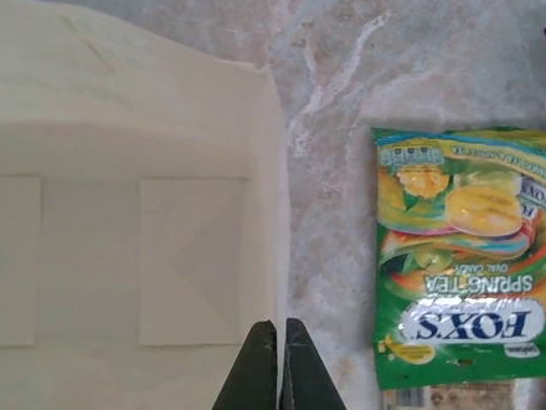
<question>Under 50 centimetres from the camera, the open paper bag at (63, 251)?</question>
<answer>Yes.</answer>
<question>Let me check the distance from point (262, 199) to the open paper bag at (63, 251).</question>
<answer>They're about 13.3 centimetres apart.</answer>
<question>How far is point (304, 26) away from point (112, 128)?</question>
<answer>14.8 centimetres</answer>
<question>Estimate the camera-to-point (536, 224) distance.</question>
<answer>About 31.4 centimetres from the camera.</answer>
